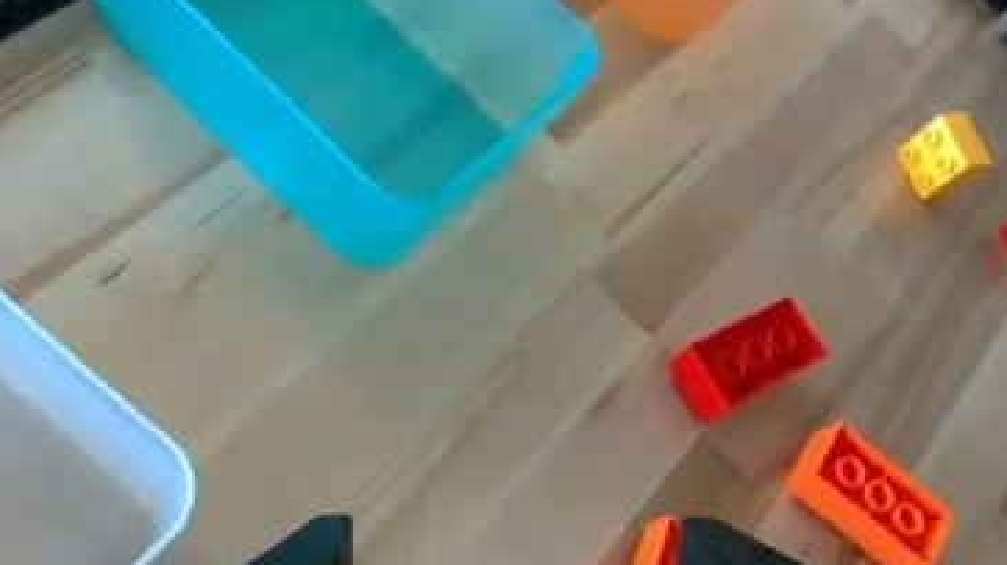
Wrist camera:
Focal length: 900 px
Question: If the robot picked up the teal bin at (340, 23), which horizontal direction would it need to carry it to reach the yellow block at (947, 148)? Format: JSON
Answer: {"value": "right"}

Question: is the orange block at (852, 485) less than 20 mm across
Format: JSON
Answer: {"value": false}

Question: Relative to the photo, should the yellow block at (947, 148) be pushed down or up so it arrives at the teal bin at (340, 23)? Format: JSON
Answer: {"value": "up"}

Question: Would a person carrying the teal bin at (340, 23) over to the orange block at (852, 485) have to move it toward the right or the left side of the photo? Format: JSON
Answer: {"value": "right"}

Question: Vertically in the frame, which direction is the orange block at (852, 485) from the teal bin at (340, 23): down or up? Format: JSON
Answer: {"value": "down"}

